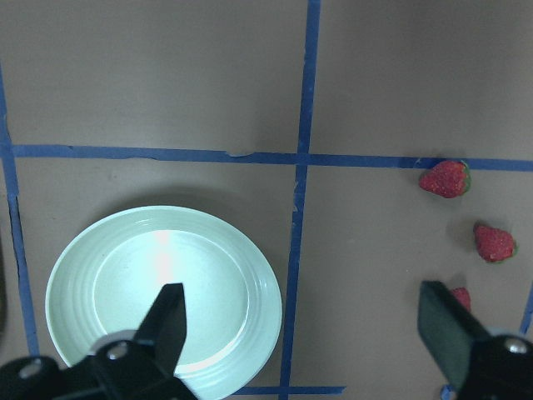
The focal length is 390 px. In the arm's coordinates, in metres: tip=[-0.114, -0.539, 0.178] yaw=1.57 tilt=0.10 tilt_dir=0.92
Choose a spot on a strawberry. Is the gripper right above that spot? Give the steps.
Strawberry: pixel (446, 179)
Spot straight below the gripper: (274, 189)
Gap right in the image ≈ 0.138 m
Gap up in the image ≈ 0.010 m
Image right, in the arm's axes = (cos(yaw), sin(yaw)) = (cos(1.57), sin(1.57)) = (0.001, 1.000)
Image up, in the arm's axes = (-sin(yaw), cos(yaw)) = (-1.000, 0.001)
Move = gap right * image right + gap up * image up = 0.138 * (0.001, 1.000) + 0.010 * (-1.000, 0.001) = (-0.010, 0.138) m
Goal = tip + move = (-0.114, -0.539) + (-0.010, 0.138) = (-0.124, -0.401) m
Length of the move = sqrt((-0.010)^2 + 0.138^2) = 0.138 m
Lined up (within 0.02 m)? 0.138 >= 0.02, so no
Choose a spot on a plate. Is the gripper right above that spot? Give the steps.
Plate: pixel (108, 277)
Spot straight below the gripper: (274, 189)
Gap right in the image ≈ -0.146 m
Gap up in the image ≈ -0.072 m
Image right, in the arm's axes = (cos(yaw), sin(yaw)) = (cos(1.57), sin(1.57)) = (0.001, 1.000)
Image up, in the arm's axes = (-sin(yaw), cos(yaw)) = (-1.000, 0.001)
Move = gap right * image right + gap up * image up = -0.146 * (0.001, 1.000) + (-0.072) * (-1.000, 0.001) = (0.072, -0.146) m
Goal = tip + move = (-0.114, -0.539) + (0.072, -0.146) = (-0.042, -0.685) m
Length of the move = sqrt(0.072^2 + (-0.146)^2) = 0.163 m
Lined up (within 0.02 m)? 0.163 >= 0.02, so no
